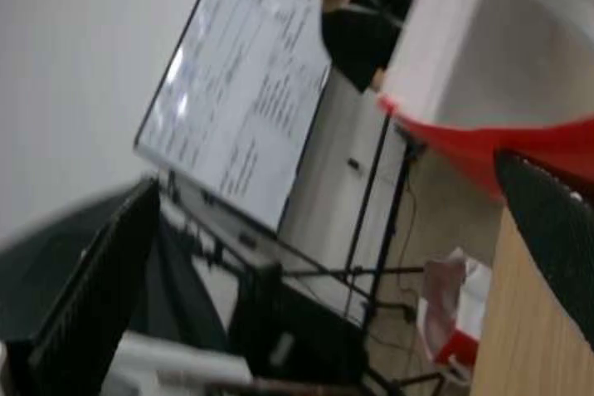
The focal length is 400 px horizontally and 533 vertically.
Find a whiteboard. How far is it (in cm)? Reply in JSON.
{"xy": [233, 107], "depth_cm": 234.5}
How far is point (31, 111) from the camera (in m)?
2.297
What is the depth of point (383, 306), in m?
2.440
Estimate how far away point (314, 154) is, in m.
2.626
